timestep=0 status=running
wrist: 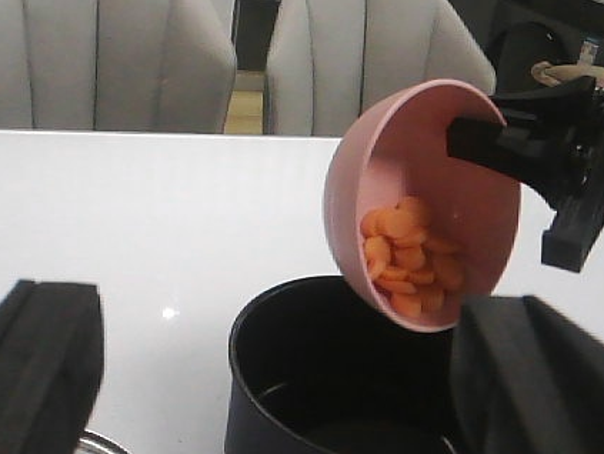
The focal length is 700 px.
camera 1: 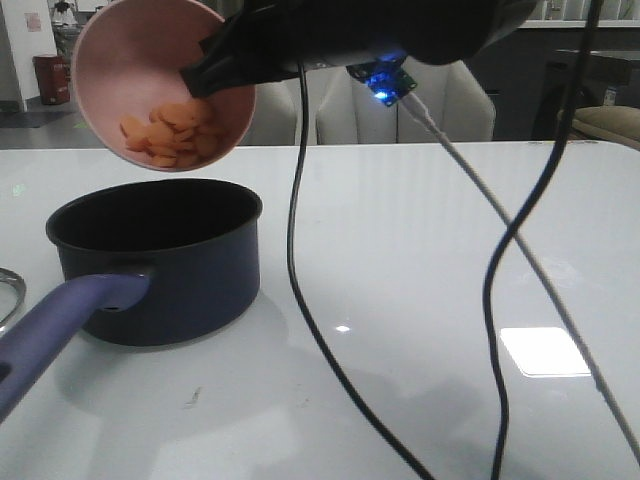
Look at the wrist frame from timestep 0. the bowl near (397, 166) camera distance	17 inches.
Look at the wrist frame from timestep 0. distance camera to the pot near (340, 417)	19 inches.
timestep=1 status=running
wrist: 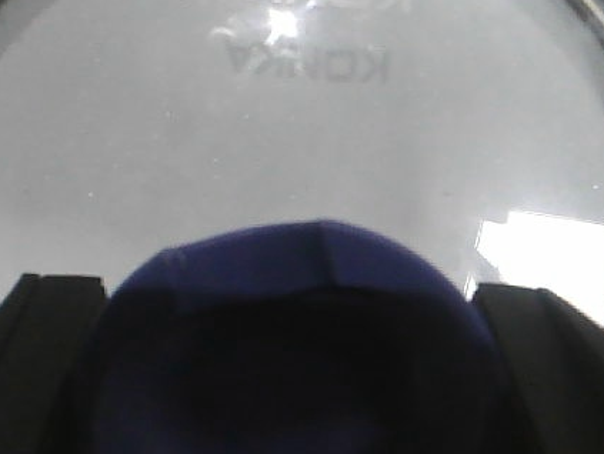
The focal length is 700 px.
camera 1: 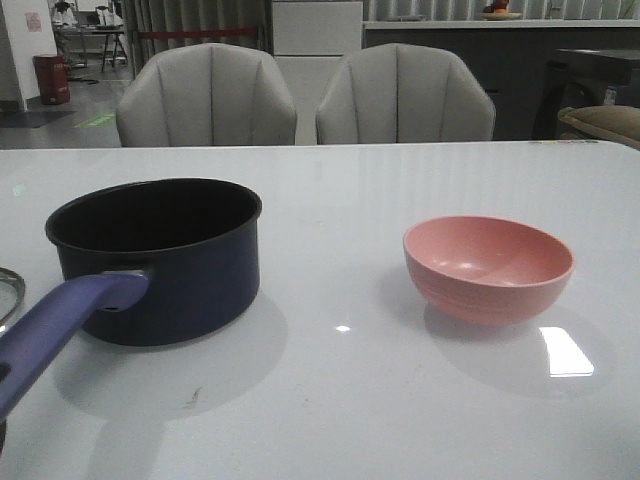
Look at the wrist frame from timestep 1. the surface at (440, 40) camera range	6 inches.
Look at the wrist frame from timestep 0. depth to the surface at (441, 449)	18 inches.
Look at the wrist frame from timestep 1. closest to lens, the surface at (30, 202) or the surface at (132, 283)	The surface at (132, 283).
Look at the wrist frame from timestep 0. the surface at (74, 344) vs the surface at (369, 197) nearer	The surface at (74, 344).
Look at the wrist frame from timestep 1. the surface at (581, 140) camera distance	6 inches.
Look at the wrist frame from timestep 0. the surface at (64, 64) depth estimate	49 inches.
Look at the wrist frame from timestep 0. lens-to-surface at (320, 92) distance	54 inches.
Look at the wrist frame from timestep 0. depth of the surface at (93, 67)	51 inches.
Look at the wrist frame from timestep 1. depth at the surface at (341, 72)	6 inches.
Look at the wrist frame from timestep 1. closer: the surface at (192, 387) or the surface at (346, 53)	The surface at (192, 387).
